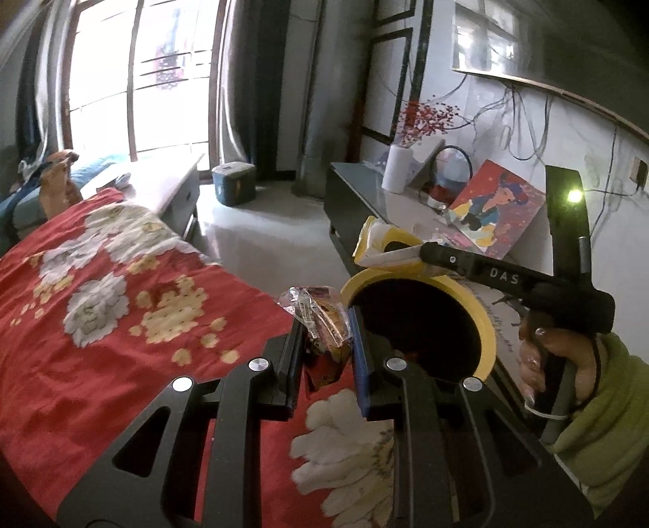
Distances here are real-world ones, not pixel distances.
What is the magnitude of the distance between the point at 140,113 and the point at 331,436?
255.7 cm

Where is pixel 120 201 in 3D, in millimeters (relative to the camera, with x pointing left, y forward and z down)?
(453, 408, -127)

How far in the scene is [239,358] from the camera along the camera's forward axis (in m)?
0.202

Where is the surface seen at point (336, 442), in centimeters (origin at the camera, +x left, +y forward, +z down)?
(-0.9, 15.1, 13.9)

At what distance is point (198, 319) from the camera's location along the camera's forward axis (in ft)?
0.752

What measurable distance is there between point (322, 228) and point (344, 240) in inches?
15.93

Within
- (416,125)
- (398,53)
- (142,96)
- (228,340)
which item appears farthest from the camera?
(142,96)

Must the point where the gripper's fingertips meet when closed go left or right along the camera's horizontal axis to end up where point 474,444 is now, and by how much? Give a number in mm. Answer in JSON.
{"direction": "right", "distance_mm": 37}

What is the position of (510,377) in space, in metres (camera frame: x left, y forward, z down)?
(-0.365, 0.348, 0.232)

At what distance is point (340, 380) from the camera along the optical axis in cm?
19.6

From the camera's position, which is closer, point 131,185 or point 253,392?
point 253,392

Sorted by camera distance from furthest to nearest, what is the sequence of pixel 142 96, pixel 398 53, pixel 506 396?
pixel 142 96 > pixel 398 53 > pixel 506 396

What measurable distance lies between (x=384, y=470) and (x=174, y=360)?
20.7 centimetres

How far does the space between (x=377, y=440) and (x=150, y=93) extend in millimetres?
2563

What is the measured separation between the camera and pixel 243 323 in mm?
236

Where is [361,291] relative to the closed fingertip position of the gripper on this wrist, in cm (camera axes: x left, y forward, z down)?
(-6.2, 28.5, 1.9)

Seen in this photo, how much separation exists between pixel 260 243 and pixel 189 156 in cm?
71.8

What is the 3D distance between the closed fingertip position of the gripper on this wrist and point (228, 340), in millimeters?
131

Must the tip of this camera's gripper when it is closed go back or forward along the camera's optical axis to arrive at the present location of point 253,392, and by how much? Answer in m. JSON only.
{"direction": "back", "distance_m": 0.066}

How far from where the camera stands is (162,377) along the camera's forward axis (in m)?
0.170

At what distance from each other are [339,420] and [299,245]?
123.4cm

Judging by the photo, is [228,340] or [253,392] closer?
[253,392]

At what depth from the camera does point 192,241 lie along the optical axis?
1.267 meters

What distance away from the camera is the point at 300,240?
4.648ft

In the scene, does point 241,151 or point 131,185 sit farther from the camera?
point 241,151

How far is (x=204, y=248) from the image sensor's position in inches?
49.48

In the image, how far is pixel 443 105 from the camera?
760 mm
